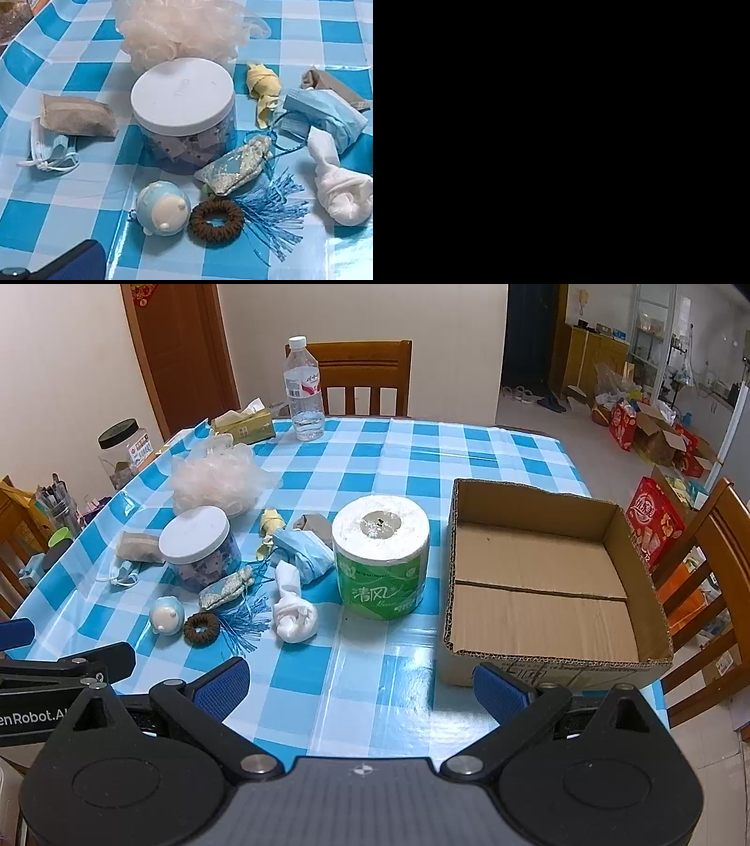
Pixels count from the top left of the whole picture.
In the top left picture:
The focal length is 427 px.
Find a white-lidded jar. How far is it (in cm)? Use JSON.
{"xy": [185, 115], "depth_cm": 36.8}
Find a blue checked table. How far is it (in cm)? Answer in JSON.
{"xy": [364, 274], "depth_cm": 33.3}
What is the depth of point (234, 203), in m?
0.369
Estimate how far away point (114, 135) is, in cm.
44.2
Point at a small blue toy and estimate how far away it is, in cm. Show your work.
Position in the image: (163, 208)
Edge pixels: (159, 236), (165, 180)
Size in the image = √((165 - 159)² + (236 - 180)²) = 56 px
Real size ≈ 4.6 cm
Distance from the camera = focal length · real size / size in the image = 427 · 4.6 / 56 = 35.1 cm
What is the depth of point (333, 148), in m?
0.390
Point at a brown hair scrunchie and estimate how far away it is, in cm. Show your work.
Position in the image: (217, 215)
Edge pixels: (191, 212), (242, 229)
Size in the image = √((242 - 191)² + (229 - 212)²) = 54 px
Real size ≈ 4.6 cm
Distance from the camera = focal length · real size / size in the image = 427 · 4.6 / 54 = 36.4 cm
